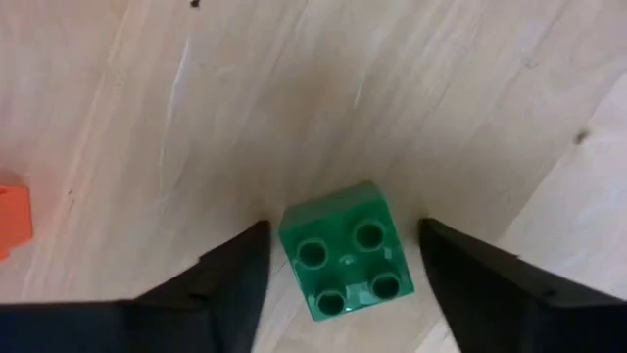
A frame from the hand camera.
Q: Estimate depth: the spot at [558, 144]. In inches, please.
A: approx. 3 inches
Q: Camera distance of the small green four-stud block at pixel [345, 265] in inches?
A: approx. 3 inches
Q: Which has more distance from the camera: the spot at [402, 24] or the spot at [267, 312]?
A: the spot at [267, 312]
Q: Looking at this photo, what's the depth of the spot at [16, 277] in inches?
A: approx. 4 inches
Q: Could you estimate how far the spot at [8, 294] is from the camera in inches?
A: approx. 4 inches
